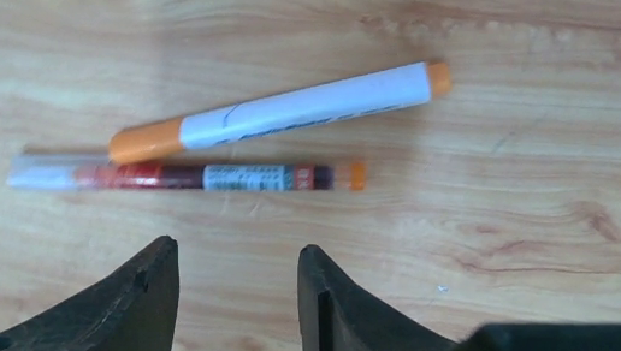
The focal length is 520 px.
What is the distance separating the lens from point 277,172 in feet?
0.607

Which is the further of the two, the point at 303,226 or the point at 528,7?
the point at 303,226

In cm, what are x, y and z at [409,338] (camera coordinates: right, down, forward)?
(1.4, 2.4, 7.7)

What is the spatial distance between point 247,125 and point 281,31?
1.33 inches

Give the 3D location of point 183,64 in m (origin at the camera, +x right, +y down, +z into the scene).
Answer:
(-0.046, -0.040, 0.184)

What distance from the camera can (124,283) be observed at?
0.329ft

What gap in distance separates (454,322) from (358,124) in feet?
0.288

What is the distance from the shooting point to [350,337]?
0.251 ft

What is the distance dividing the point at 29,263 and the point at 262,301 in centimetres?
10.8

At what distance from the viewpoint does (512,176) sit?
18.5cm

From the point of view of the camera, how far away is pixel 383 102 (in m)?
0.172

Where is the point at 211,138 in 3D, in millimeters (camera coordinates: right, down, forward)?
(-36, -13, 183)

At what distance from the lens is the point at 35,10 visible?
18.2cm

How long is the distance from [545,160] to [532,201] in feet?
0.050

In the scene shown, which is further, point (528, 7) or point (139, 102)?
point (139, 102)

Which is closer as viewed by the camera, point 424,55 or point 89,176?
point 424,55

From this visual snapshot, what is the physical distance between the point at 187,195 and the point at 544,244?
133 mm

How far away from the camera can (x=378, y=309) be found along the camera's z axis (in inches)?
3.65

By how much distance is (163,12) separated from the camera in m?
0.178

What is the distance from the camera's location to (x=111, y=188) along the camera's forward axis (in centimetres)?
20.2

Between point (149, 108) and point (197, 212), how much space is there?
45mm
